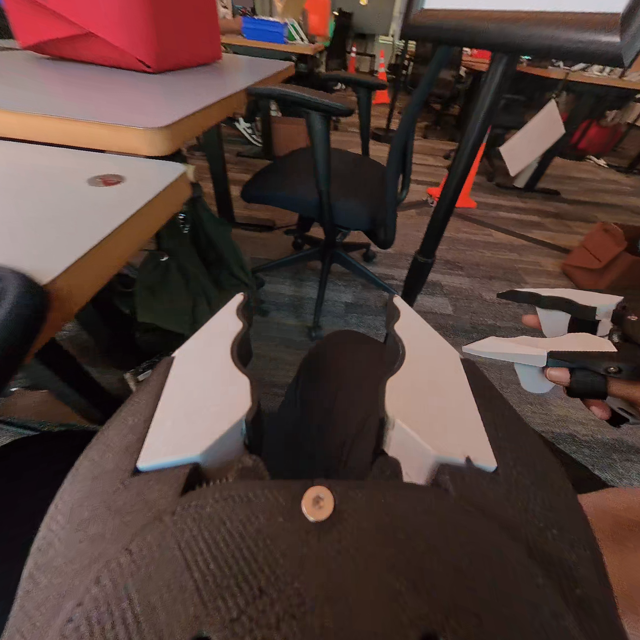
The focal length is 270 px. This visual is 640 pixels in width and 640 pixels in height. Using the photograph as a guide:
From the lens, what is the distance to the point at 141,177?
0.304 meters

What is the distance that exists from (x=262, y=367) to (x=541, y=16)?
3.023 feet

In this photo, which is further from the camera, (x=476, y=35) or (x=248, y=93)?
(x=248, y=93)

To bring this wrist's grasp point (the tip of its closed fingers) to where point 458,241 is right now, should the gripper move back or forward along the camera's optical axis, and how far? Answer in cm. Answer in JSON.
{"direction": "forward", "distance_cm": 154.6}

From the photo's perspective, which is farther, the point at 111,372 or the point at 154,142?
the point at 111,372

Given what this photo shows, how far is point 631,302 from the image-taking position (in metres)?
0.230

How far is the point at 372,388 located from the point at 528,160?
2829 mm

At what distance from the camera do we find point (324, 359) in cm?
30.2

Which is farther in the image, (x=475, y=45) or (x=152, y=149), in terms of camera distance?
(x=152, y=149)

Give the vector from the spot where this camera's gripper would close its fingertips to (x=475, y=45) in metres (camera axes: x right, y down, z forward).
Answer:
(0.149, -0.247, 0.104)

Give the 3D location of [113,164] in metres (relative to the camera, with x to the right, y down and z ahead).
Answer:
(-0.247, -0.185, 0.321)

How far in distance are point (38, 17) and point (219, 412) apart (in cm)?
92.4

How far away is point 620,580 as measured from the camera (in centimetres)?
16.4

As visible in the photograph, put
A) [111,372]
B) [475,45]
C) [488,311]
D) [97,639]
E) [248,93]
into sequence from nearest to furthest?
[97,639]
[475,45]
[248,93]
[111,372]
[488,311]

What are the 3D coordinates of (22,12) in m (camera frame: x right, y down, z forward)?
(-0.583, -0.603, 0.526)

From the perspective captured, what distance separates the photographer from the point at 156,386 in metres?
0.079

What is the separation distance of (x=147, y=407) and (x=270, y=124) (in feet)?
8.975

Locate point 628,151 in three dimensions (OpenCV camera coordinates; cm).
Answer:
(439.1, -240.0, 381.8)

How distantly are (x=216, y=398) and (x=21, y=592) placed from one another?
0.043 meters

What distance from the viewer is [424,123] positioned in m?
3.945

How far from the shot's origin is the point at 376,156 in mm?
2812

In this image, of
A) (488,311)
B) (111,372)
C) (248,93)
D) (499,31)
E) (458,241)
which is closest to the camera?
(499,31)

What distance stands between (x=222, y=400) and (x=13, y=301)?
0.162 meters

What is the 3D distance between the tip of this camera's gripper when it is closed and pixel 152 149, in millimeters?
350

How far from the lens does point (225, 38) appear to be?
6.045 feet

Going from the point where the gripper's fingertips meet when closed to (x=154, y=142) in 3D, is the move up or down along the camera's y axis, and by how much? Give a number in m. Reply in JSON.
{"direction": "up", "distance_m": 0.209}

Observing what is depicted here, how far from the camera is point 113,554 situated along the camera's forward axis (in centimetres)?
4.6
